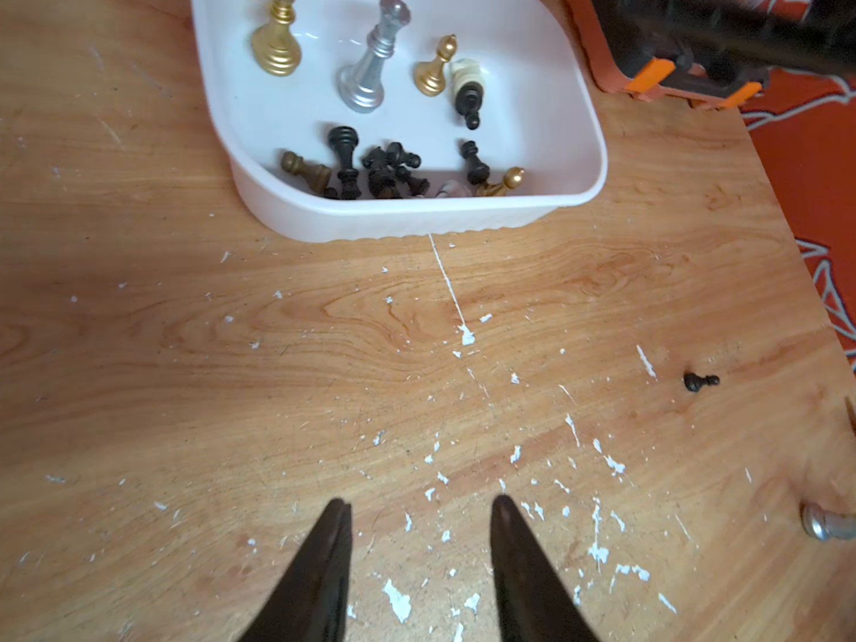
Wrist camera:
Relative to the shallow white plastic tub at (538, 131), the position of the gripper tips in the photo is lower.
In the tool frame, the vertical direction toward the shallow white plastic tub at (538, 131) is up.
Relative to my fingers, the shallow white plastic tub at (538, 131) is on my right.
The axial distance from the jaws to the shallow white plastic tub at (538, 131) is 11 inches.
